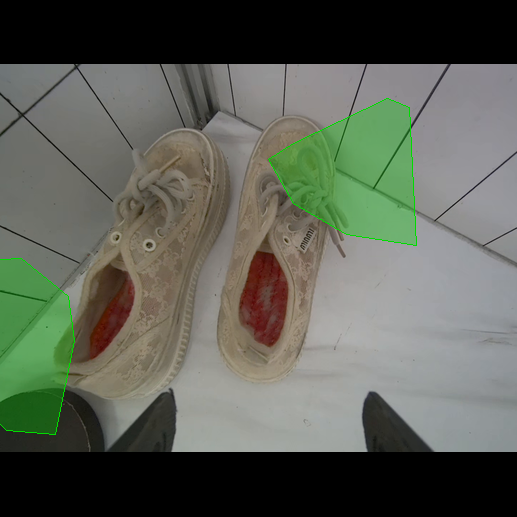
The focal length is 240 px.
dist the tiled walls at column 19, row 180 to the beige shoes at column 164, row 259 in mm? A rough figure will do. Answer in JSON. {"value_mm": 170}
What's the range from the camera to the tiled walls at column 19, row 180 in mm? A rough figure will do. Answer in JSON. {"value_mm": 227}
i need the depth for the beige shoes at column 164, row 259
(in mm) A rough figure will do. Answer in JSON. {"value_mm": 185}
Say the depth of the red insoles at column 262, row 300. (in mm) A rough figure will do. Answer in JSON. {"value_mm": 195}
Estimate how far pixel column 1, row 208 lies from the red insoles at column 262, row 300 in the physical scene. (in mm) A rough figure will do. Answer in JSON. {"value_mm": 253}
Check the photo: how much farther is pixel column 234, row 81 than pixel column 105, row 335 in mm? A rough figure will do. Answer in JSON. {"value_mm": 129}
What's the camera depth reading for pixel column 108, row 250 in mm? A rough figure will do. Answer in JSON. {"value_mm": 180}
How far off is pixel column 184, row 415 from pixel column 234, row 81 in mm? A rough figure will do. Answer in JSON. {"value_mm": 351}
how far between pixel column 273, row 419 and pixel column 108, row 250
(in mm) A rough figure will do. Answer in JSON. {"value_mm": 185}
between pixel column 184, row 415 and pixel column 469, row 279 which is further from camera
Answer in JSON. {"value": "pixel column 469, row 279"}
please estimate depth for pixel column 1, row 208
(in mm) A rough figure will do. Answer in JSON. {"value_mm": 223}
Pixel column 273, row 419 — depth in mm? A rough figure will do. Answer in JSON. {"value_mm": 203}
